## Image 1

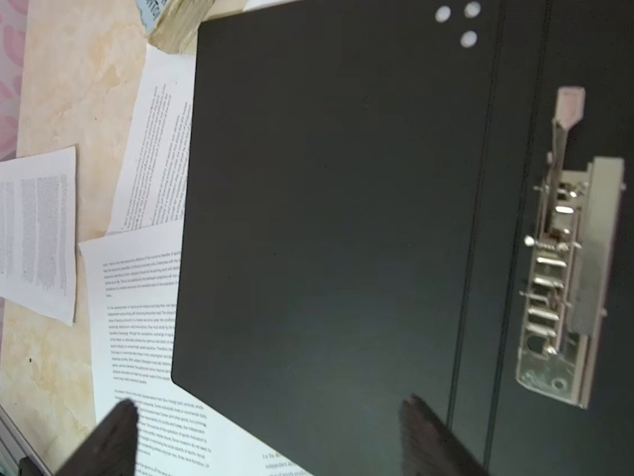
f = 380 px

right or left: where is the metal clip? right
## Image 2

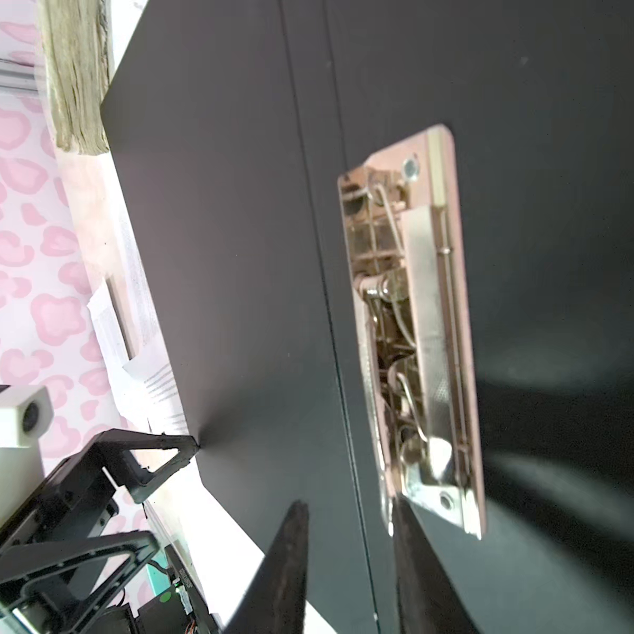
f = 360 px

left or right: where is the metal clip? right
